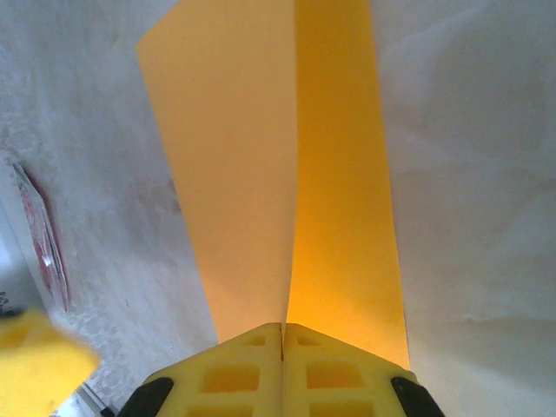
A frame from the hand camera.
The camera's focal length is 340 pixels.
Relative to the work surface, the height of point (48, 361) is 65 millimeters.
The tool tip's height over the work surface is 25 millimeters.
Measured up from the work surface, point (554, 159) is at 0 millimeters.
